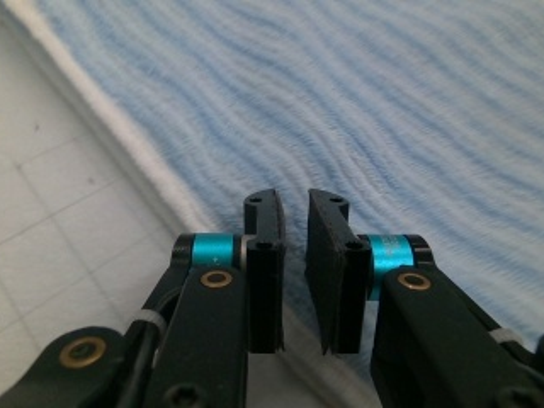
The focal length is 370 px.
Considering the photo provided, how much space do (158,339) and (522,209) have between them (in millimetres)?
147

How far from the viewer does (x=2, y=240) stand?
0.10 meters

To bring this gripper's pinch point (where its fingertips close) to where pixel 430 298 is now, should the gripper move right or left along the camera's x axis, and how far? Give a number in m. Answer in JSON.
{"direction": "right", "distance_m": 0.023}

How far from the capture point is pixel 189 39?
16.9 cm

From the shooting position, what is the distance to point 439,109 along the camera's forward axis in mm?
171

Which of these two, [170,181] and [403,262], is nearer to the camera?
[403,262]

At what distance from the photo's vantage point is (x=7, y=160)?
11.8 cm

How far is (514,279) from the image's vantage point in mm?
130

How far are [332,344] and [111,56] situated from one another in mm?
140

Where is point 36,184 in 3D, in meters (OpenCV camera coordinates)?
(-0.076, -0.006, 0.116)

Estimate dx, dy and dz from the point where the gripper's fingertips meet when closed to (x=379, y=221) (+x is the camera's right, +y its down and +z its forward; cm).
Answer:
(2.9, -0.2, 0.5)

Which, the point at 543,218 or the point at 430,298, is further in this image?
the point at 543,218

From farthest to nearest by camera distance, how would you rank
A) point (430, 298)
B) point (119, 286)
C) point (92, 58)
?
point (92, 58), point (119, 286), point (430, 298)

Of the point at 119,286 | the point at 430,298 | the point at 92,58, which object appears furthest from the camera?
the point at 92,58

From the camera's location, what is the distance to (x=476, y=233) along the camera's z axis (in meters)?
0.14

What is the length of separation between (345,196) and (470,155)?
70mm

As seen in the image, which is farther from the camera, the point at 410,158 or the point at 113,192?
the point at 410,158

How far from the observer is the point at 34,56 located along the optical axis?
0.465ft

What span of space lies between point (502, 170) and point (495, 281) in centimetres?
5.3

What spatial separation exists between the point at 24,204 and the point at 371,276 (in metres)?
0.10

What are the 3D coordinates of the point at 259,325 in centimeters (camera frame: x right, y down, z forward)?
(-0.3, 2.5, 7.7)

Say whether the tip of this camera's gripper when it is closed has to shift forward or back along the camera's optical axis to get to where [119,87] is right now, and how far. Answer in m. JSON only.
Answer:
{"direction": "forward", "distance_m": 0.023}

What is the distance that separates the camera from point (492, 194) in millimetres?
149

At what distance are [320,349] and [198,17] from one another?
157 mm

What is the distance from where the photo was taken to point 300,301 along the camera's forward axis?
0.309 feet

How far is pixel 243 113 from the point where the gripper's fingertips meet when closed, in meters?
0.06

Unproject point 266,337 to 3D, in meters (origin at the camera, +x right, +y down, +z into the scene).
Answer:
(-0.001, 0.028, 0.077)
